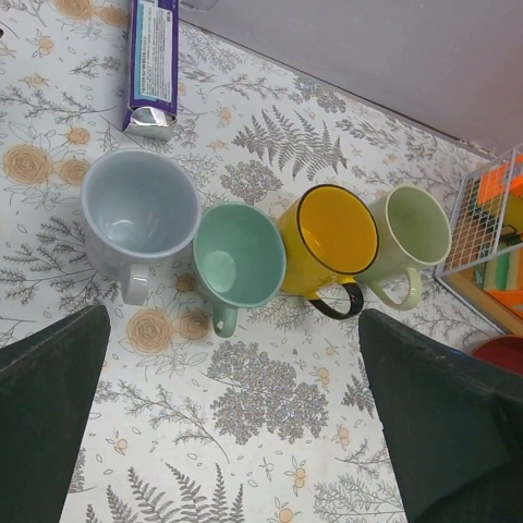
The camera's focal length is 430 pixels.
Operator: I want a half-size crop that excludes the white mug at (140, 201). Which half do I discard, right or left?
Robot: left
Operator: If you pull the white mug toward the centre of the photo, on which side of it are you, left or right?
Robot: right
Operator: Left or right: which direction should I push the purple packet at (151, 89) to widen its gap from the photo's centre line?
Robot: left
